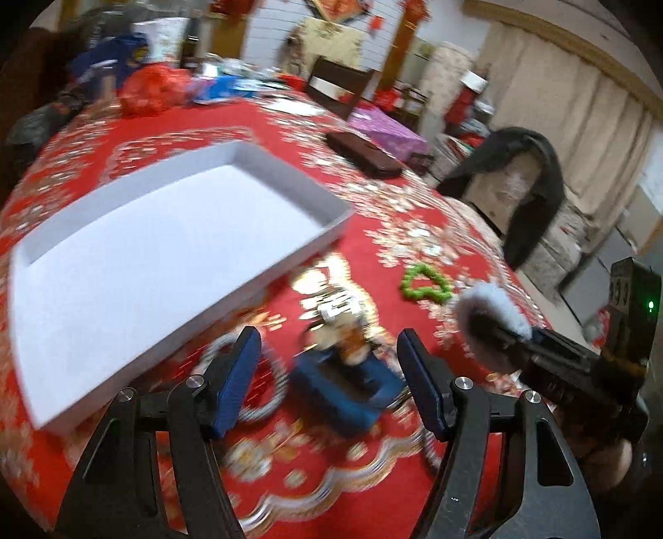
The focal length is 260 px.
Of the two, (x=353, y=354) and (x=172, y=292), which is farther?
(x=172, y=292)

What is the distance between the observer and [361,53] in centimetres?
222.6

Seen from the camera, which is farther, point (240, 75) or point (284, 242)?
point (240, 75)

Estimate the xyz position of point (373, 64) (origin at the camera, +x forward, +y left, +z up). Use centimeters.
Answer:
(243.9, -58.4, 263.6)

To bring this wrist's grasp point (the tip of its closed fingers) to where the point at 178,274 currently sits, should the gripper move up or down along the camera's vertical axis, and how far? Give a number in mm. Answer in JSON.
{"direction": "up", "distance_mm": 32}

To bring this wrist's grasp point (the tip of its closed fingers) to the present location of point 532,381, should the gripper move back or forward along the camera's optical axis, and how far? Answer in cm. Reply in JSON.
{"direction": "back", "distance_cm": 2.7}

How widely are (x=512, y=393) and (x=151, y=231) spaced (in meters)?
0.411

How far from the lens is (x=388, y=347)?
20.3cm

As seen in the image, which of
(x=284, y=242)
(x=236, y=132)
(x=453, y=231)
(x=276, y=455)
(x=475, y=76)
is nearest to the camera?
(x=276, y=455)

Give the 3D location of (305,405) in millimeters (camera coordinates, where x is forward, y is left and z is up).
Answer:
(157, 15, -91)

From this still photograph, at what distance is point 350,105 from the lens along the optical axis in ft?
2.280

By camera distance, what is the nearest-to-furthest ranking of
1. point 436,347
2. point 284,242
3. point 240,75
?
1. point 436,347
2. point 284,242
3. point 240,75

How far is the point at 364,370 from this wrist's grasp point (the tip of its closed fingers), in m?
0.047

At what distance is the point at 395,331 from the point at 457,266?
155mm

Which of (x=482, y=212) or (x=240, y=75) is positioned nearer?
(x=240, y=75)

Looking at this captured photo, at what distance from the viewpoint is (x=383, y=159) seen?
42.8 centimetres

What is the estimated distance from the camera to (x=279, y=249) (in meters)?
0.242

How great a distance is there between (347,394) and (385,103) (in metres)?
3.531

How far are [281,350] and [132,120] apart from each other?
0.656 meters

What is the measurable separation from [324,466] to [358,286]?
160mm

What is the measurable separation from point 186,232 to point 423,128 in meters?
3.725

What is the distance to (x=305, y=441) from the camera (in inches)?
5.49

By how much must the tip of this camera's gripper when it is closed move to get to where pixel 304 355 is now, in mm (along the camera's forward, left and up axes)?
(19, 14, -16)

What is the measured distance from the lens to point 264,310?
7.78 inches

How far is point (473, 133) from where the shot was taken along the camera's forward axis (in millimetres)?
2370

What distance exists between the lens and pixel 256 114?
514 mm

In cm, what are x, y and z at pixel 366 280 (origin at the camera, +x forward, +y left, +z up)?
(24.6, -3.7, -0.9)
